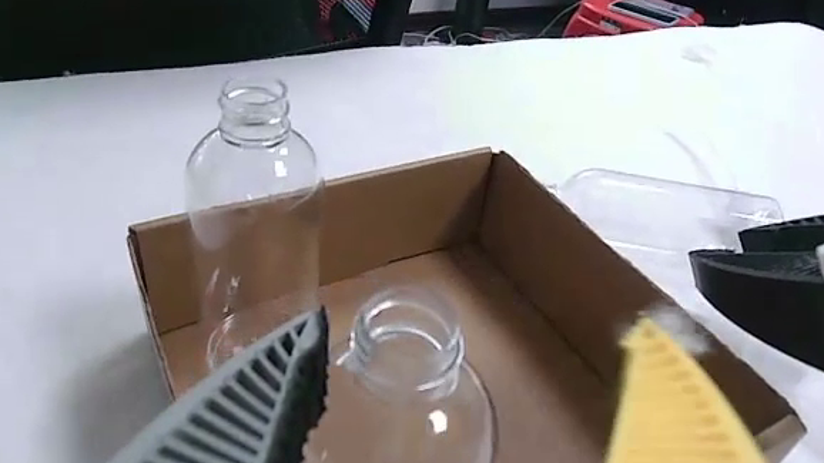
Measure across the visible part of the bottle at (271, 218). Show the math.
True span ≈ 3.8 cm
Endpoints: (189, 228), (318, 213)
Span in the image = √((318 − 189)² + (228 − 213)²) = 130 px
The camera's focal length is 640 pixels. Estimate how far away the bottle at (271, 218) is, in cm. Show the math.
Depth = focal length × true span / span in the image = 640 × 3.8 / 130 = 18.7 cm
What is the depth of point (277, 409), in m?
0.095
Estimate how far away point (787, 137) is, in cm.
42.8
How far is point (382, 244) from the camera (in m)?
0.275
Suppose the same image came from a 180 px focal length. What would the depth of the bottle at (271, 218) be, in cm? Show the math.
Depth = focal length × true span / span in the image = 180 × 3.8 / 130 = 5.3 cm
